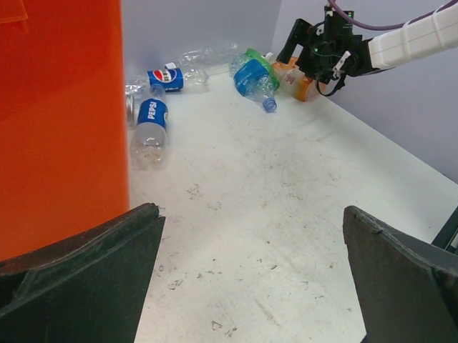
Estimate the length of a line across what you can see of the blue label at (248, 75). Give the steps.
True span ≈ 8.9 cm
Edge pixels: (236, 87), (262, 64)
Span in the image = √((262 − 236)² + (87 − 64)²) = 35 px
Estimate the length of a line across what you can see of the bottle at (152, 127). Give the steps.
True span ≈ 5.3 cm
Edge pixels: (136, 127), (166, 127)
Span in the image = 166 − 136 = 30 px
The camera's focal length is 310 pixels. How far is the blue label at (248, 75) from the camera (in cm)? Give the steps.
Depth = focal length × true span / span in the image = 310 × 8.9 / 35 = 78.8 cm
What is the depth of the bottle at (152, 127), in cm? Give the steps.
Depth = focal length × true span / span in the image = 310 × 5.3 / 30 = 54.8 cm
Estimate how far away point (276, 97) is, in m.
0.83
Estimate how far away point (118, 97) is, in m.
0.29
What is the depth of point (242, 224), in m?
0.52
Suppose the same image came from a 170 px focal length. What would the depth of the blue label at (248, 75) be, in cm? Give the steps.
Depth = focal length × true span / span in the image = 170 × 8.9 / 35 = 43.2 cm
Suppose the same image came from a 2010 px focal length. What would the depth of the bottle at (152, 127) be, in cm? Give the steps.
Depth = focal length × true span / span in the image = 2010 × 5.3 / 30 = 355.1 cm
